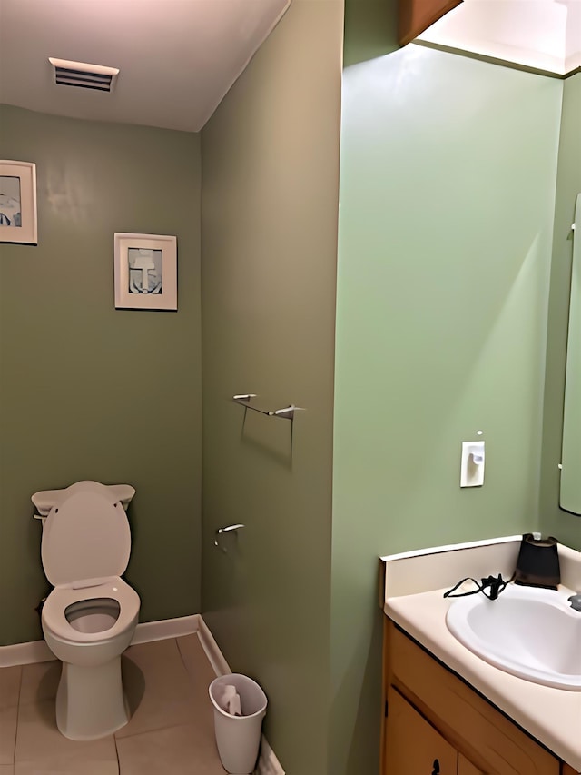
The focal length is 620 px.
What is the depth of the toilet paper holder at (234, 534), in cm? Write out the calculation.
Opposite edges: (243, 523), (223, 553)
True span ≈ 13.7 cm
Apparent span = √((243 - 223)² + (553 - 523)²) = 36 px
Distance from the camera = focal length × true span / apparent span = 620 × 13.7 / 36 = 235.9 cm
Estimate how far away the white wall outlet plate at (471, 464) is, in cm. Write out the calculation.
Opposite edges: (473, 441), (471, 487)
True span ≈ 13.1 cm
Apparent span = √((473 - 471)² + (487 - 441)²) = 46 px
Distance from the camera = focal length × true span / apparent span = 620 × 13.1 / 46 = 176.6 cm
